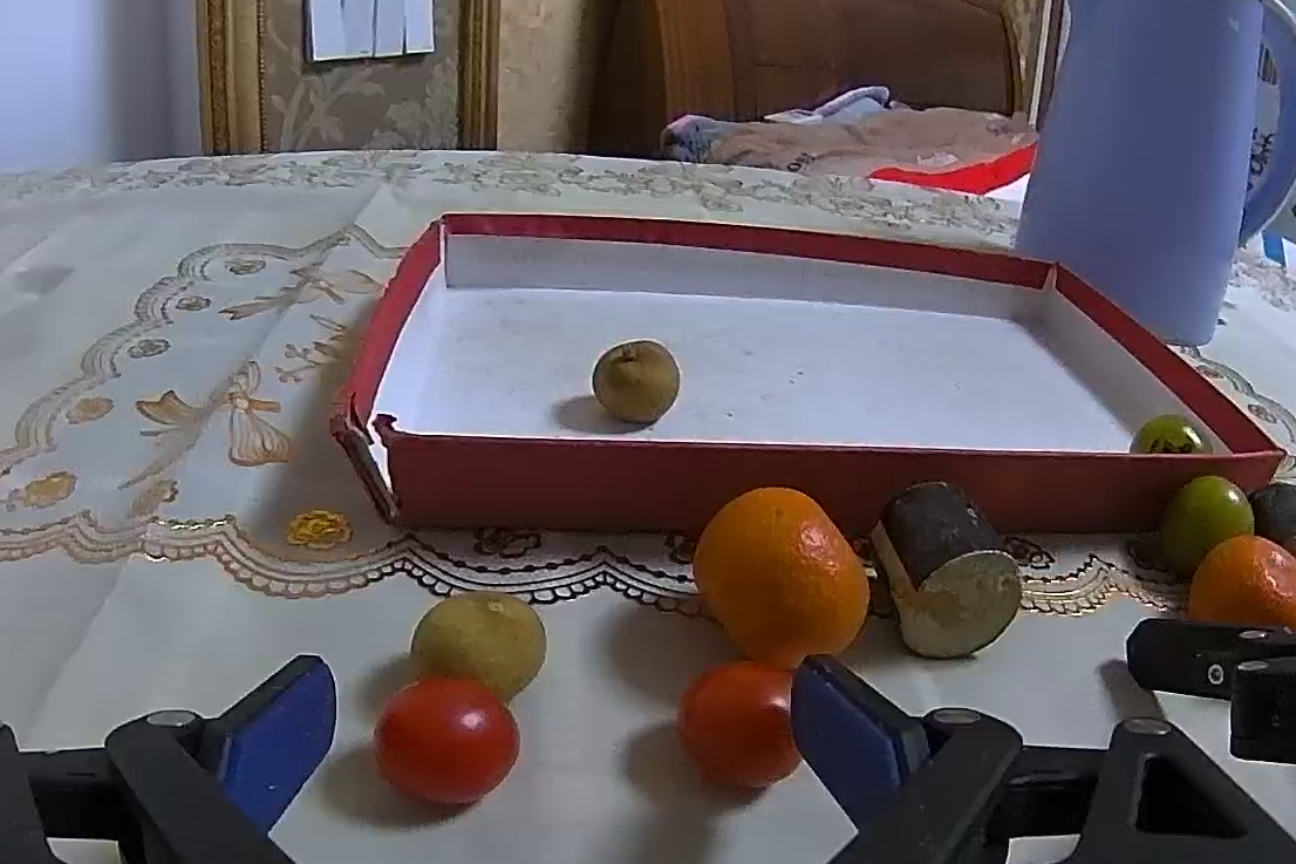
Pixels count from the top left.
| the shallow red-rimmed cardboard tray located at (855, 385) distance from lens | 13.2in |
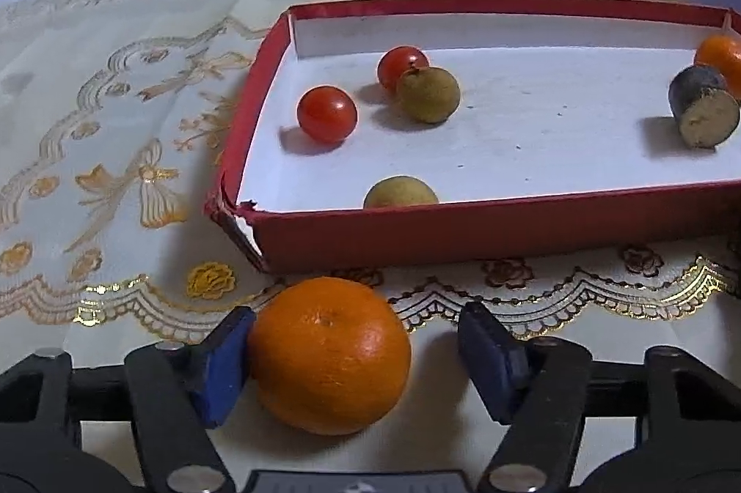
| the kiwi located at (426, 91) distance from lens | 10.1in |
